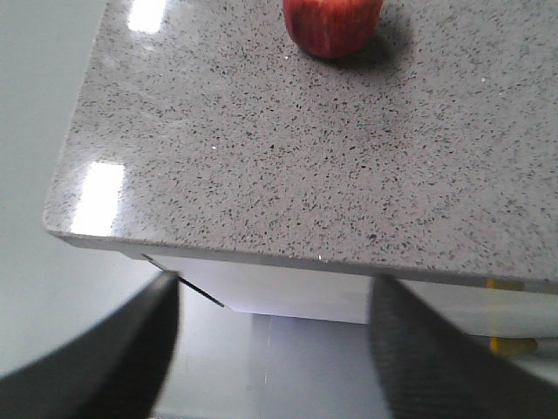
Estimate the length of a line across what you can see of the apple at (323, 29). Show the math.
Physical span ≈ 6.0 cm
Edge pixels: (287, 29), (373, 29)
Span in pixels = 373 − 287 = 86 px
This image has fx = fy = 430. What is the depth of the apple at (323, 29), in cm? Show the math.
Depth = focal length × physical span / span in pixels = 430 × 6.0 / 86 = 30.0 cm
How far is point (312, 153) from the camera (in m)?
0.30
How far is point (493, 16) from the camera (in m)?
0.34
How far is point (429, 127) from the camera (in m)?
0.30
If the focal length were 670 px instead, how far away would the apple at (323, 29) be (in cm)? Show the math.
Depth = focal length × physical span / span in pixels = 670 × 6.0 / 86 = 46.7 cm
